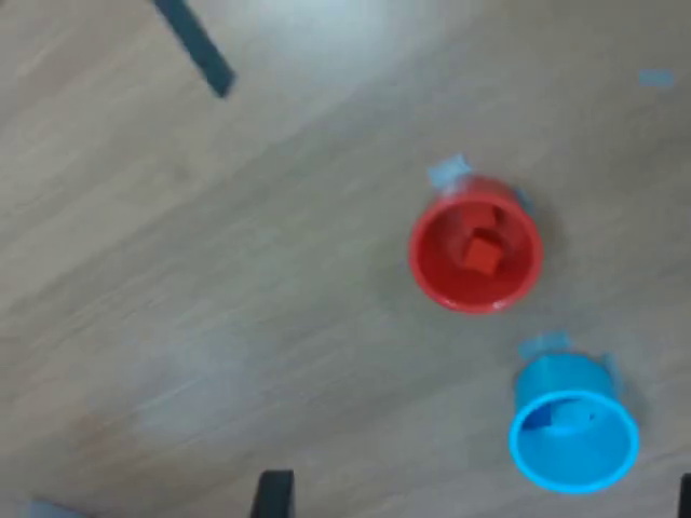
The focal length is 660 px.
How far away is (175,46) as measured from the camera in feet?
1.746

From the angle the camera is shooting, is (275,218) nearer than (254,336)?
Yes

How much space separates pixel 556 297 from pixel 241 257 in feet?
0.915

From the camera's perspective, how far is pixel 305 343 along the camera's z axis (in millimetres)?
628

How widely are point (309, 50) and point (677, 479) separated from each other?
1.657ft

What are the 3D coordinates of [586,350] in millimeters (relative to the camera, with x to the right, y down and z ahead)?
(211, 77, 578)

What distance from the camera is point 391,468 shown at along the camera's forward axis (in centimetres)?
67.0

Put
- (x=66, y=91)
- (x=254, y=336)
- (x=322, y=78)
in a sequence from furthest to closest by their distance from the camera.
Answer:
(x=254, y=336) > (x=66, y=91) > (x=322, y=78)

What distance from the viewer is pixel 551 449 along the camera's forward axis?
591 millimetres

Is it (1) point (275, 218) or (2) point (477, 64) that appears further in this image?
(1) point (275, 218)

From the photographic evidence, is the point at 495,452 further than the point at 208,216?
Yes

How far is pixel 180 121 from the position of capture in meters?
0.557

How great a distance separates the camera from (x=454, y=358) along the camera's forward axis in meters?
0.605

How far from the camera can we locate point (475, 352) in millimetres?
598

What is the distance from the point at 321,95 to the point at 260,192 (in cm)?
10.1

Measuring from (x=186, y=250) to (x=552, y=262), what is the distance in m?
0.324

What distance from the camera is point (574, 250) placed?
21.39 inches

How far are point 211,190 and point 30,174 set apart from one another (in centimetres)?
17.0

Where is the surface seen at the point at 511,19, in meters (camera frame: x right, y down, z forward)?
(0.120, -0.174, 0.481)

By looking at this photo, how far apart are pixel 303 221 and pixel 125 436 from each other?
331 millimetres

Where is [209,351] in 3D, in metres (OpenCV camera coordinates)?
(-0.132, 0.089, 0.651)

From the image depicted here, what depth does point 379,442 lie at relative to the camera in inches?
25.96

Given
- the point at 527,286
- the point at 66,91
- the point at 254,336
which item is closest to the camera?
the point at 527,286
